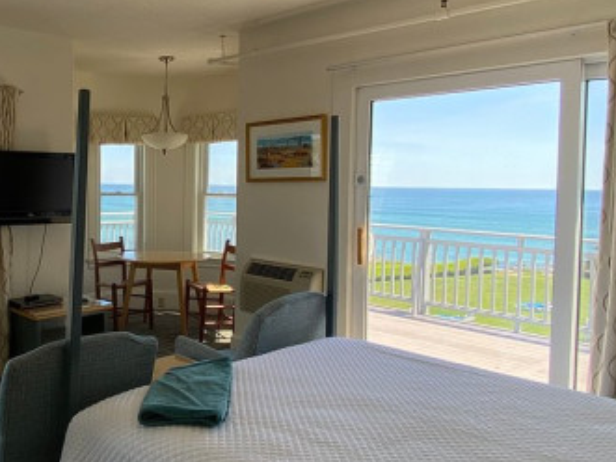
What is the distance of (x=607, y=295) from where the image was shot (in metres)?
3.24

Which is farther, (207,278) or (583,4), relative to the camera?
(207,278)

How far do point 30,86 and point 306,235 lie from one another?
7.76ft

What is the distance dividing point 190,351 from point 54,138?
2447mm

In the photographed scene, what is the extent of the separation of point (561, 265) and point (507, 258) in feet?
4.52

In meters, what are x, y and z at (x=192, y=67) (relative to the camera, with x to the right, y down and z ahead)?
(-1.21, -1.68, 5.97)

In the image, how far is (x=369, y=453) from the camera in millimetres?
1723

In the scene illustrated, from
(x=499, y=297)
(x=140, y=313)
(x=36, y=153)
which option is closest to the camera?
(x=36, y=153)

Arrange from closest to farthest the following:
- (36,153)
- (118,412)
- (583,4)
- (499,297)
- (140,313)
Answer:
(118,412) → (583,4) → (36,153) → (499,297) → (140,313)

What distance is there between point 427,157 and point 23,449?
2.92 metres

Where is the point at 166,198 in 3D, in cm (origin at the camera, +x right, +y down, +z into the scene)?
(-161, -37, 653)

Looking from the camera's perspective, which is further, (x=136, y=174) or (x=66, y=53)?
(x=136, y=174)

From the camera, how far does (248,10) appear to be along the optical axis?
401 cm

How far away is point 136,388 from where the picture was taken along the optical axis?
2153 mm

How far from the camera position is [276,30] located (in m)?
4.36

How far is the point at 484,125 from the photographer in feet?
12.3

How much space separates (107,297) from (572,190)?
4.67 m

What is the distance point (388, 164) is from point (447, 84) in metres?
0.61

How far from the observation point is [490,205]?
413 cm

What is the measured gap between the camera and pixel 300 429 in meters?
1.83

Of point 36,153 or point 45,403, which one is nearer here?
point 45,403

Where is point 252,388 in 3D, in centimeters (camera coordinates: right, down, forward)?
(-22, 55, 216)

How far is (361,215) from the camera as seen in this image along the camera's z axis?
13.5 ft
